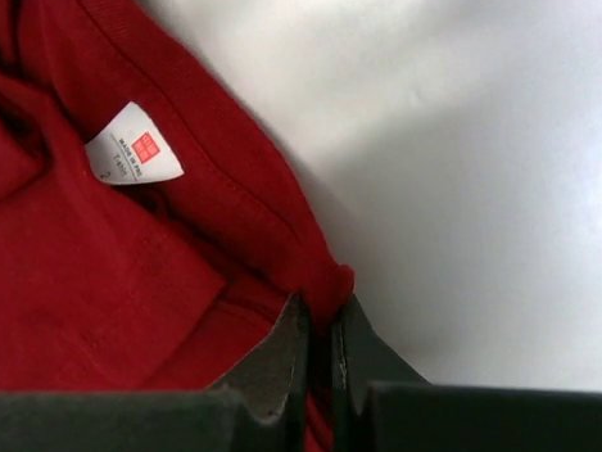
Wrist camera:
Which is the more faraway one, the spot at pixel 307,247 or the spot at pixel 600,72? The spot at pixel 307,247.
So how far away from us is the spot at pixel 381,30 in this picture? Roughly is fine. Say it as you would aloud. Twelve centimetres.
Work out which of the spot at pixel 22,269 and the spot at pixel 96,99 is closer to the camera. The spot at pixel 96,99.
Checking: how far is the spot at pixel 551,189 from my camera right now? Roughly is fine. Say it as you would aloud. Twelve centimetres.
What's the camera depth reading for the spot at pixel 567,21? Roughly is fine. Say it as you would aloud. Eleven centimetres.
